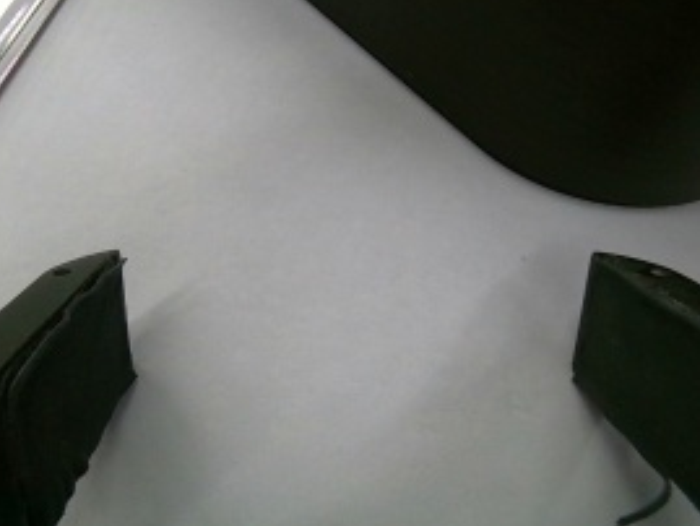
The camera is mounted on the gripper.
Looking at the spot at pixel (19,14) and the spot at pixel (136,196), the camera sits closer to the spot at pixel (136,196).
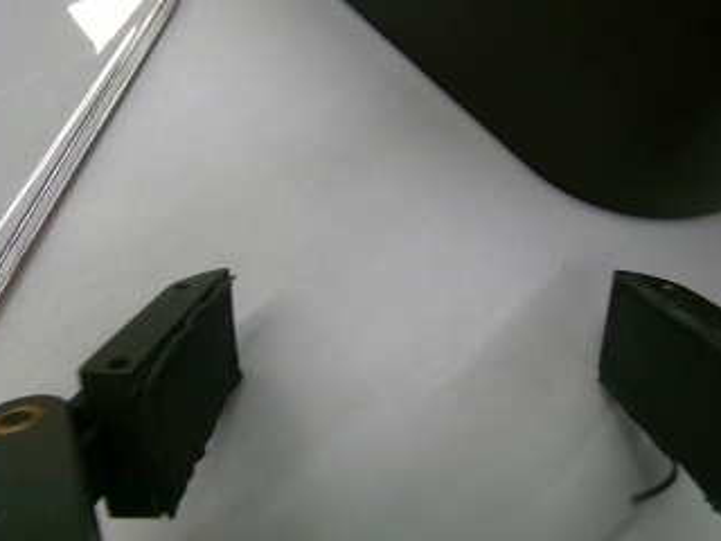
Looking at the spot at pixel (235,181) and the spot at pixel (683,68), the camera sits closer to the spot at pixel (683,68).
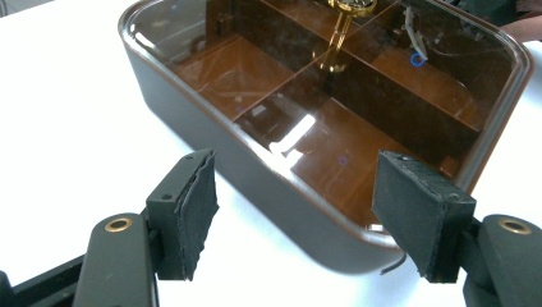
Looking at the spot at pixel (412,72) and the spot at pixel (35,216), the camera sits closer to the spot at pixel (35,216).
